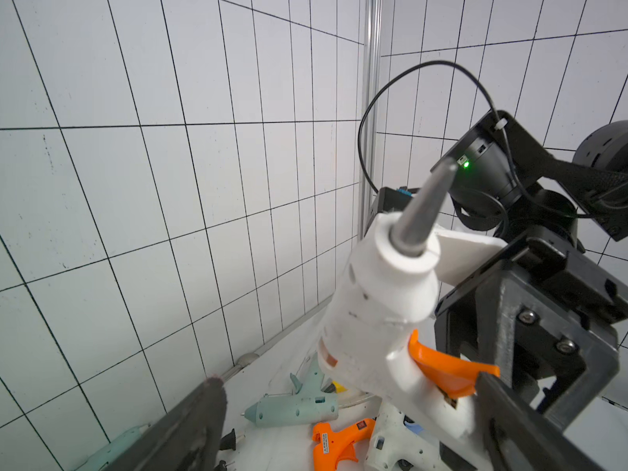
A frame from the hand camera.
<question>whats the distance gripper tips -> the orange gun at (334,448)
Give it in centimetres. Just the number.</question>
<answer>40.1</answer>
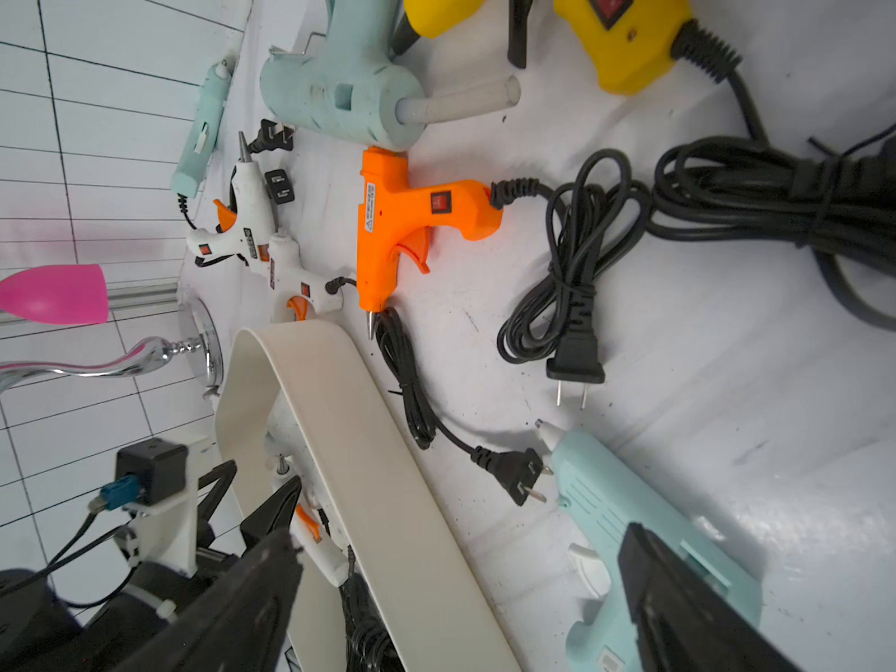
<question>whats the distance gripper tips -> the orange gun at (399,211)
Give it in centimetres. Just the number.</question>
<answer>18.2</answer>
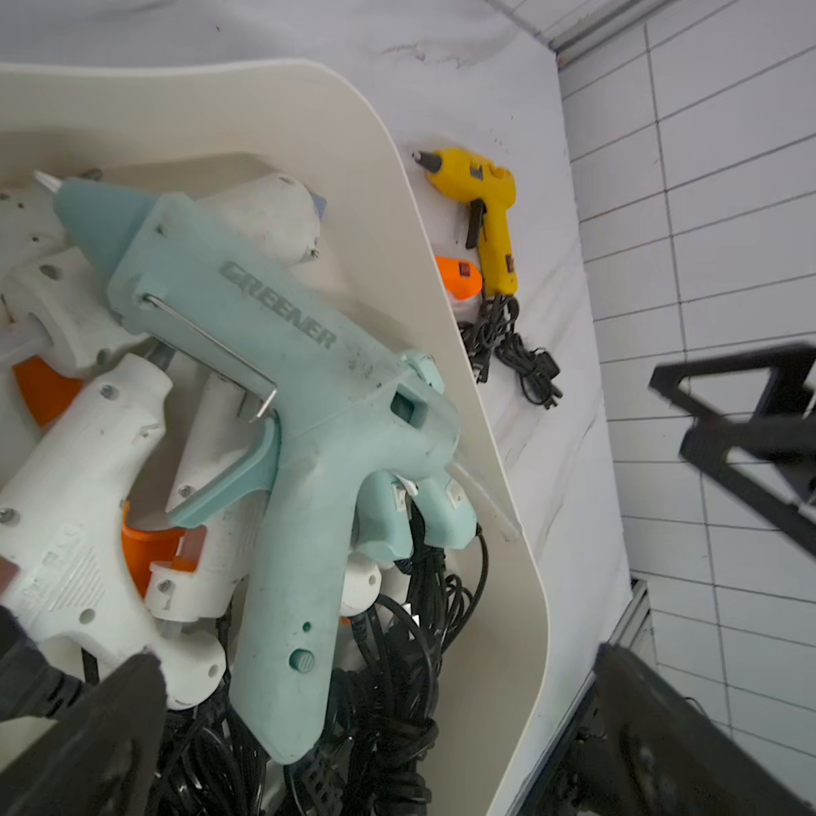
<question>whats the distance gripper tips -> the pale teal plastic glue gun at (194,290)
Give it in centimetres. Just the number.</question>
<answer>11.0</answer>
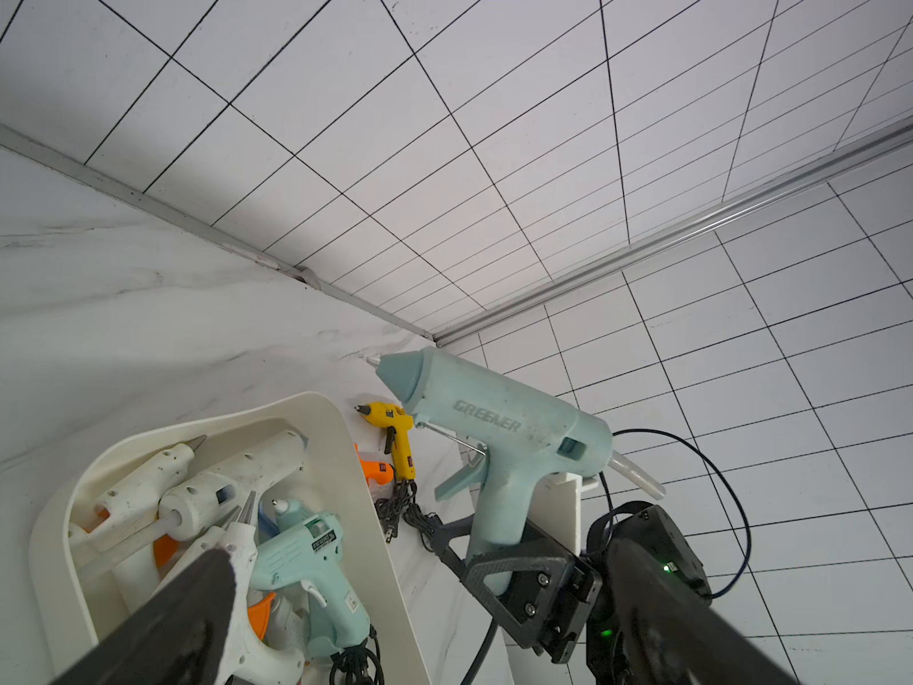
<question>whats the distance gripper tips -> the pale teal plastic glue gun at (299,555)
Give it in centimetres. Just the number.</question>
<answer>28.3</answer>
